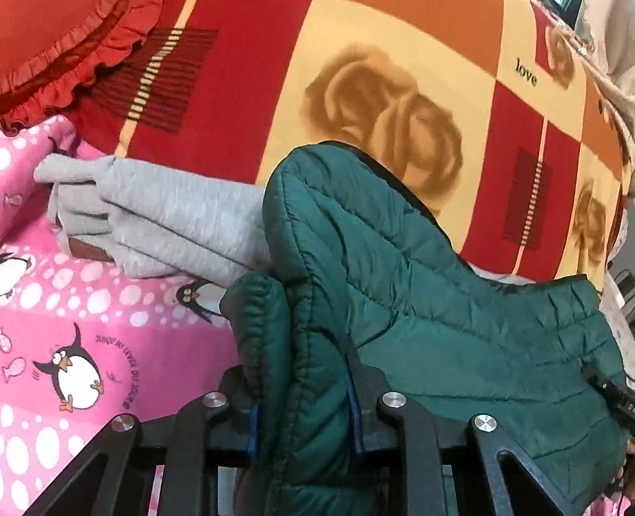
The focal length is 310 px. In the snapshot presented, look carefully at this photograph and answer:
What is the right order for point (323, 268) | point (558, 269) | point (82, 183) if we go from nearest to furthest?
point (323, 268) < point (82, 183) < point (558, 269)

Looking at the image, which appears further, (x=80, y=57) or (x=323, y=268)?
(x=80, y=57)

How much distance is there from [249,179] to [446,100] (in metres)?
0.25

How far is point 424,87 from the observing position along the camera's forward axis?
302mm

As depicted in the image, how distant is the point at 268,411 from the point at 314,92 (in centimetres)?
28.8

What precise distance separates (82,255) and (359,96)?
0.30 meters

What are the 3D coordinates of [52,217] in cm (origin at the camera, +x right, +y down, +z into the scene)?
(-23.2, -4.0, 19.4)

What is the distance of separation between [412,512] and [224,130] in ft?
0.98

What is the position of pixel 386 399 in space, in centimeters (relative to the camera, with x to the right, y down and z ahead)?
(1.9, 3.9, 7.7)

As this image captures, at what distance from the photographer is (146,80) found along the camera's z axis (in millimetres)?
227

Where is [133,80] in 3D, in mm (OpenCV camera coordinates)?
(-176, -177, 222)

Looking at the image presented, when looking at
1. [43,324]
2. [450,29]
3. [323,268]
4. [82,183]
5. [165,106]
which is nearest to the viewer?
[323,268]

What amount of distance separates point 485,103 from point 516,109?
0.07m

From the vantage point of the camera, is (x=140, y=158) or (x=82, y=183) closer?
(x=82, y=183)

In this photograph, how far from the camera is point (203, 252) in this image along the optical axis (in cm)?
21.1

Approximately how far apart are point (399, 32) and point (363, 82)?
0.295 feet

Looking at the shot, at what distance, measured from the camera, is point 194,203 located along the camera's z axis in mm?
207

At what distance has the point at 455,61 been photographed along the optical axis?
0.982 feet

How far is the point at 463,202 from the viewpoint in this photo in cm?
35.6

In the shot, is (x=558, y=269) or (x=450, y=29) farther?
(x=558, y=269)

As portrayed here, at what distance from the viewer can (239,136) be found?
0.27 meters

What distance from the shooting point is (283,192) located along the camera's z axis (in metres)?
0.13

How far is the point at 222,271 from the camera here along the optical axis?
0.22 metres
